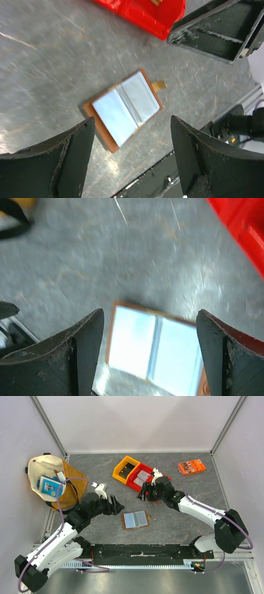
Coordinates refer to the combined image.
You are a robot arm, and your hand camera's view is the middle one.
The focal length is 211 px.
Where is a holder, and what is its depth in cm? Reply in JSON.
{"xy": [149, 315], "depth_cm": 29.3}
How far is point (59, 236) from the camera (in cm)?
40.7
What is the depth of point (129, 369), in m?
0.315
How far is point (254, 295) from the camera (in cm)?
23.1
